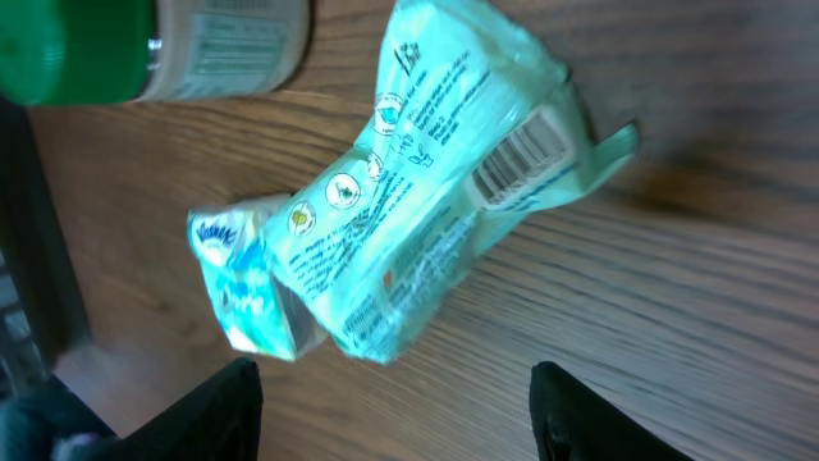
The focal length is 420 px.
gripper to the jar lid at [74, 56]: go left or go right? left
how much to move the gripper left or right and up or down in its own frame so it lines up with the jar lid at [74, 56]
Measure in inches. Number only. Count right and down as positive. [-3.3, -2.7]
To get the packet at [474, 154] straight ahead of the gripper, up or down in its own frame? up
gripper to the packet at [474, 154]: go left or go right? right
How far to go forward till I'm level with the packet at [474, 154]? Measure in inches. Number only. 1.5
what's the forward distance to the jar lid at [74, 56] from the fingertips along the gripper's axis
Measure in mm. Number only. 39
